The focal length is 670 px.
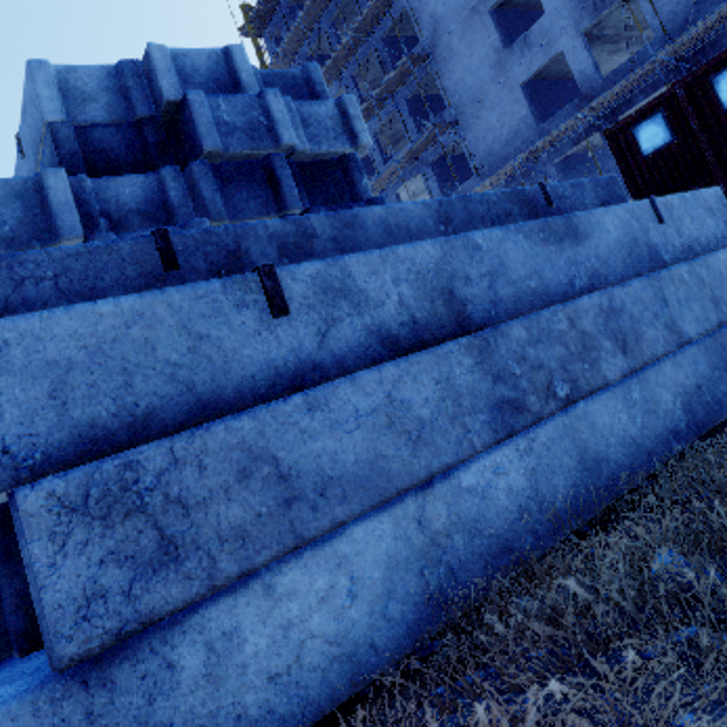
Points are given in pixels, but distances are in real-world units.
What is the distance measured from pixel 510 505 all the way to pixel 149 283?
1472mm

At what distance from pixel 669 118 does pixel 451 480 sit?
1625cm

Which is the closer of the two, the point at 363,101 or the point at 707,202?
the point at 707,202

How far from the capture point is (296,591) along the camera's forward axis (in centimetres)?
184

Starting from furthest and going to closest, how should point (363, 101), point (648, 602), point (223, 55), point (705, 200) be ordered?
point (363, 101) > point (223, 55) > point (705, 200) > point (648, 602)

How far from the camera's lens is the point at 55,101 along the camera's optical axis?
3665mm

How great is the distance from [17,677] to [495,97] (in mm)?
32204

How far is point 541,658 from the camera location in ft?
5.07

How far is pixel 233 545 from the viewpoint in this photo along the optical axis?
5.80 feet

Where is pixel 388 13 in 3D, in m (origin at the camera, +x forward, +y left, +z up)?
(34.85, -1.35, 19.52)

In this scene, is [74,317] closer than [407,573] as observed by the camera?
Yes

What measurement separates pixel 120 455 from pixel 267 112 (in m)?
2.87

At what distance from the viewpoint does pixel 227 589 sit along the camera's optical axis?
1758mm

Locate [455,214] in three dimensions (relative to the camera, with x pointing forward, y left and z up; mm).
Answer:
(3399, -486, 786)

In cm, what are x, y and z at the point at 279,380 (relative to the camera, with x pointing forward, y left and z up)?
(198, 23, -3)

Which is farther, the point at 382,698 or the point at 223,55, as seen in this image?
the point at 223,55

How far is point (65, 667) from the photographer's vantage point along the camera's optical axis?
1546 millimetres

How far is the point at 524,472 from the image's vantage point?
2332mm

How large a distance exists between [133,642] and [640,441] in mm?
1945

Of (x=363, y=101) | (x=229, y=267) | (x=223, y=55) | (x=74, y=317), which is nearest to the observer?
(x=74, y=317)

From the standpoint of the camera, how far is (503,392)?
2.36 meters

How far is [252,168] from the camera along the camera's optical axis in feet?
13.1

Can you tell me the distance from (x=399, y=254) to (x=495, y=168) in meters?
31.3
